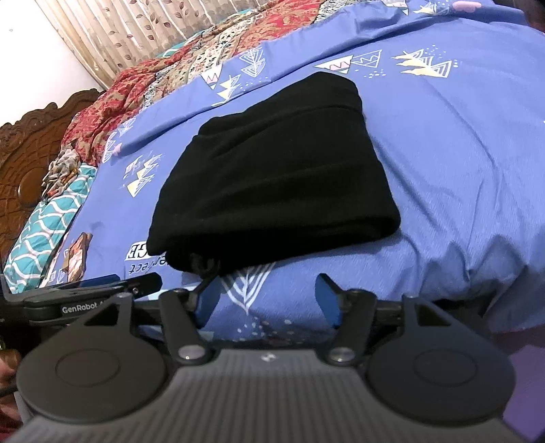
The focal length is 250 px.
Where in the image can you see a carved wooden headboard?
(24, 164)

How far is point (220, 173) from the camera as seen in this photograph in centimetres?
22.8

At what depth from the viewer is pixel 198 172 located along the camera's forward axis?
0.800 feet

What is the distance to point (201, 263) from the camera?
0.214 m

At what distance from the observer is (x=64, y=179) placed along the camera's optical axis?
76.3cm

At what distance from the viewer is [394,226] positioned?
168 millimetres

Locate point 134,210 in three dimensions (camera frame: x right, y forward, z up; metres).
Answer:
(-0.261, 0.448, 0.014)

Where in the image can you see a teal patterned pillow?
(44, 221)

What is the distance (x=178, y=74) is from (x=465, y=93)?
818 millimetres

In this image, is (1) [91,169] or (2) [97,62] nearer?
(1) [91,169]

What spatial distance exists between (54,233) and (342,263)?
90.7 cm

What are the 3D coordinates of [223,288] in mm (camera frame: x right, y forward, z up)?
(-44, 237, -68)

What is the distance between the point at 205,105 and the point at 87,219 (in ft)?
1.508

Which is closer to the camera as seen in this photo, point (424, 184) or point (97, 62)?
point (424, 184)

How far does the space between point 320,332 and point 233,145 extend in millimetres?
189

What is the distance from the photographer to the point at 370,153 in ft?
0.620

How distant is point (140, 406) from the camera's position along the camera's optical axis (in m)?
0.035

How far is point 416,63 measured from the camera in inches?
12.06
